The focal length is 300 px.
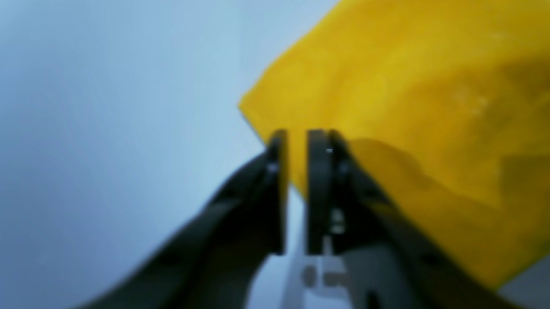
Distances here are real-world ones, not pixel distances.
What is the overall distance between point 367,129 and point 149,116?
5.77 inches

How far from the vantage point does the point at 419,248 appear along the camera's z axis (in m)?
0.063

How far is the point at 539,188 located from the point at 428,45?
7.8cm

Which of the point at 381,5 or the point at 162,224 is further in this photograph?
the point at 162,224

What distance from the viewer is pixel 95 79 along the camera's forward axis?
22.7cm

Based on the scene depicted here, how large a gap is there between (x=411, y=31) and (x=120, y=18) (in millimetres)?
197

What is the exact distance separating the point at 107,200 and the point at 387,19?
20.8 centimetres

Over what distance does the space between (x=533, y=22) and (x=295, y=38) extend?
0.117 m

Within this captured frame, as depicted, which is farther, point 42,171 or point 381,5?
point 42,171

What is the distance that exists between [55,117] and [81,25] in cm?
7.1

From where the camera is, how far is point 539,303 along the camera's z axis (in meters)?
0.121

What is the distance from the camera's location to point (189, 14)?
203mm

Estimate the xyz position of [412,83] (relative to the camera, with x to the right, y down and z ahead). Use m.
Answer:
(0.062, -0.032, 0.128)

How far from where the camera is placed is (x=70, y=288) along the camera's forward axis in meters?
0.219

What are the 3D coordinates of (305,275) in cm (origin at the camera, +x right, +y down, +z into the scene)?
(1.7, 6.7, 16.1)

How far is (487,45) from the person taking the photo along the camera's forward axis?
0.125 metres

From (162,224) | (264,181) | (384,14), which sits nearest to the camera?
(264,181)

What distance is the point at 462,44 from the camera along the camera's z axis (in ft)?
0.423

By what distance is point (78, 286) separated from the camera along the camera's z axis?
21.6cm

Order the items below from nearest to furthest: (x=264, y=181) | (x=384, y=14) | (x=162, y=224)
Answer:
(x=264, y=181), (x=384, y=14), (x=162, y=224)

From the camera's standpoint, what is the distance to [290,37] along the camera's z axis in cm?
17.6

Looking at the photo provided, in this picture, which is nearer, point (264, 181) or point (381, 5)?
point (264, 181)

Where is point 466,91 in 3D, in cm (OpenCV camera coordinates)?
(8.2, -2.7, 12.0)
